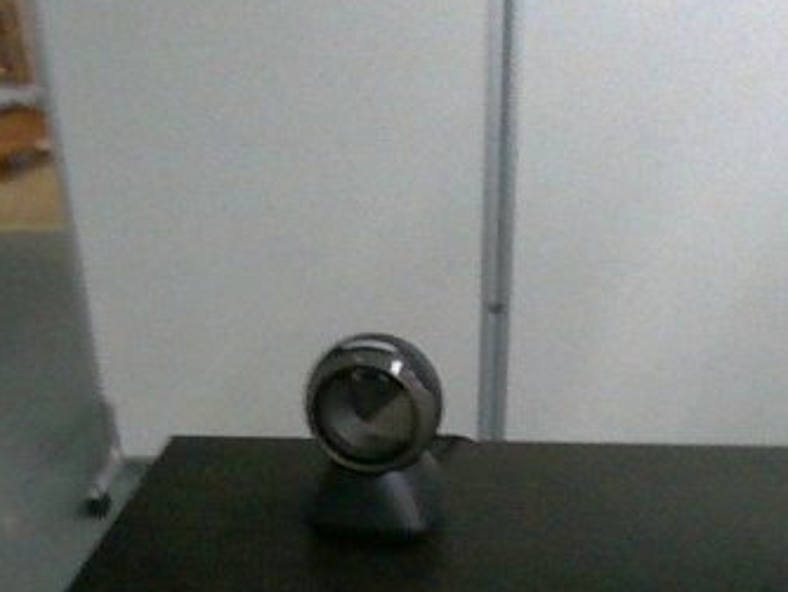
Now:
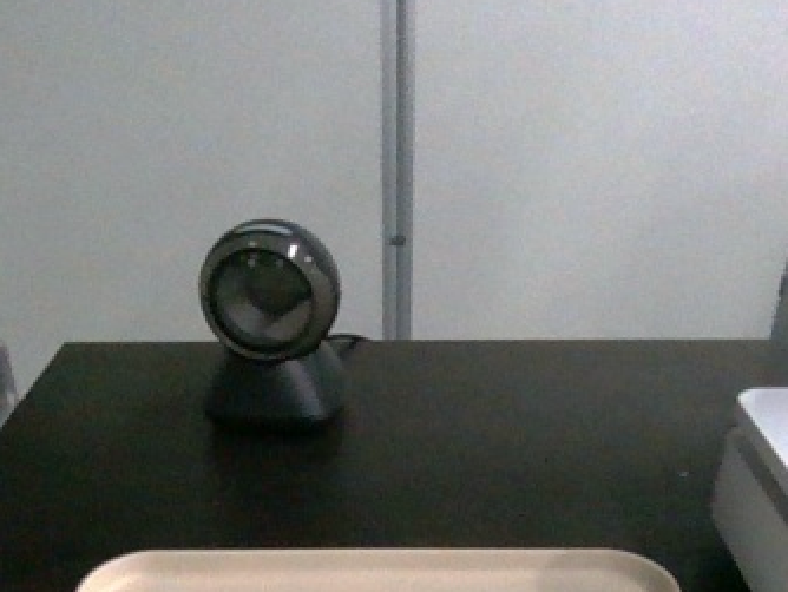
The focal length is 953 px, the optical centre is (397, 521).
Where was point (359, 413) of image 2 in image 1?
[459, 523]
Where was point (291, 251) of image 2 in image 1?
[395, 367]
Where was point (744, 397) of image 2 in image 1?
out of view
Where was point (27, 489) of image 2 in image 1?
out of view
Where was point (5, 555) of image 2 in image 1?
out of view
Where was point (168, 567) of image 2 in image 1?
out of view
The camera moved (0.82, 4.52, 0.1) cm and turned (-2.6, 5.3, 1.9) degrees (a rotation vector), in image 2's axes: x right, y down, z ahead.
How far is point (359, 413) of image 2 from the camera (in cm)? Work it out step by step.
In image 1: (459, 523)
Lens distortion: small
With the camera's turn undone = (459, 523) rotated by (2.6, -5.3, -1.9) degrees = (370, 479)
Parallax in y = 479 − 413 = 66 px
Pixels from centre = 479 − 521 = -42 px
Depth = (focal length × move down − pixels from centre × move ahead) ÷ parallax = (953 × 4.52 − (-42) × 0.1) ÷ 66 = (4307.56 − (-4.2)) ÷ 66 = 4311.76 ÷ 66 = 65.3 cm
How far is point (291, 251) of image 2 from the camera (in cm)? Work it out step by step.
In image 1: (395, 367)
Lens distortion: small
With the camera's turn undone = (395, 367) rotated by (2.6, -5.3, -1.9) degrees = (300, 323)
Parallax in y = 323 − 251 = 72 px
Pixels from centre = 323 − 521 = -198 px
Depth = (focal length × move down − pixels from centre × move ahead) ÷ parallax = (953 × 4.52 − (-198) × 0.1) ÷ 72 = (4307.56 − (-19.8)) ÷ 72 = 4327.36 ÷ 72 = 60.1 cm
